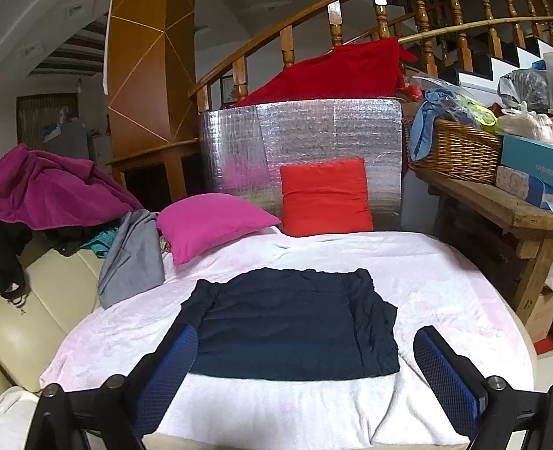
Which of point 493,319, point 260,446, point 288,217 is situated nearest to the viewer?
point 260,446

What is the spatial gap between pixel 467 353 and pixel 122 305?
3.055 ft

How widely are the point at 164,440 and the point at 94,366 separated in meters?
0.289

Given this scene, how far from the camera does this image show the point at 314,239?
1008 mm

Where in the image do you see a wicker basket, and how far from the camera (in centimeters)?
(455, 150), 73.1 centimeters

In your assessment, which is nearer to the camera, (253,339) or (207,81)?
(253,339)

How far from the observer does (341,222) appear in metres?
1.088

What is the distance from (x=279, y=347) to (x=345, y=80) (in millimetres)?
1143

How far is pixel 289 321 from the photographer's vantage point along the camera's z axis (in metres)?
0.500

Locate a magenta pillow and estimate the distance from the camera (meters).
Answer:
(212, 220), 0.873 meters

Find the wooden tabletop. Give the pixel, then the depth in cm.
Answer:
[529,213], 43.3 cm

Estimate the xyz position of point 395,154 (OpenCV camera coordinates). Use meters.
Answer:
(0.550, -0.342, 1.137)

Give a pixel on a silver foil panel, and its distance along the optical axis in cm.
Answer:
[299,128], 119.6 cm

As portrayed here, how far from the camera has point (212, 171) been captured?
1.321 m

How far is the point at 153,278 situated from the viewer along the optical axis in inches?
32.51

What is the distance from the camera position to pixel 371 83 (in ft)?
3.470

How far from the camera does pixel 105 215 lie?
0.805m

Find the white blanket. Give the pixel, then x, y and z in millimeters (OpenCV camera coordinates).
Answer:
(451, 289), at (467, 168, 589)

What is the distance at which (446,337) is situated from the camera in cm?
43.7

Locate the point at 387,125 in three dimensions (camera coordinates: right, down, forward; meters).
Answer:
(0.498, -0.467, 1.094)

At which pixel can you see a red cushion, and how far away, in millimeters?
(325, 196), 1150 millimeters

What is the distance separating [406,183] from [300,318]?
3.296 ft

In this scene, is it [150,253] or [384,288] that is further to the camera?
[150,253]
